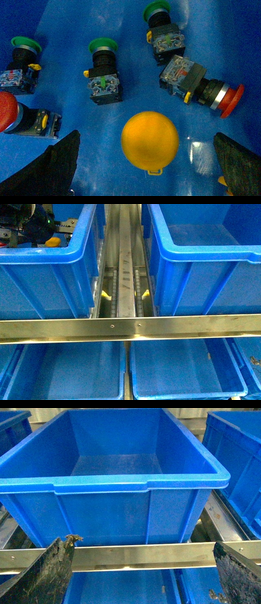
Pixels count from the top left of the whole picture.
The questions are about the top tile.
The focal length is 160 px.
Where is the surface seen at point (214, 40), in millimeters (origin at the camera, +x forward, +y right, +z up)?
(210, 110, 77)

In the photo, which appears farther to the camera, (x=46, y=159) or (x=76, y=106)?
(x=76, y=106)

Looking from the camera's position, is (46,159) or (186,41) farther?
(186,41)

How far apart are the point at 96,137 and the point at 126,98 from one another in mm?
58

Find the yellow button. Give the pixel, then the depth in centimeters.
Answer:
(149, 140), 10.0 centimeters

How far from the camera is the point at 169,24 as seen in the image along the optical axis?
0.627 ft

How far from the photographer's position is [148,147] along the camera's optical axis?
0.099m

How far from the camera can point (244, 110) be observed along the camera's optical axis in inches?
6.73

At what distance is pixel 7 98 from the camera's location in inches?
5.45

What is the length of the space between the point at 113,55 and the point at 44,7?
19.8 centimetres

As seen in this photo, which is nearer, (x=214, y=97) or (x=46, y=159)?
(x=46, y=159)

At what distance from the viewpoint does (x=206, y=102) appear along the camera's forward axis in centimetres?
16.0

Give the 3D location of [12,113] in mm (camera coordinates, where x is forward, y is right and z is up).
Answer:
(137, -100, -12)

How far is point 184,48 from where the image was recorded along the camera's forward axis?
182mm

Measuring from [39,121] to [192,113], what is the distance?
16.2 cm

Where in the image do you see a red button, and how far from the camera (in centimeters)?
(211, 92), 15.3 centimeters

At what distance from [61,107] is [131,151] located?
0.142 meters

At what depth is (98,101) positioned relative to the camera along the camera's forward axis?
0.188 metres

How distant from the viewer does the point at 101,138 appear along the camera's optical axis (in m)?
0.185
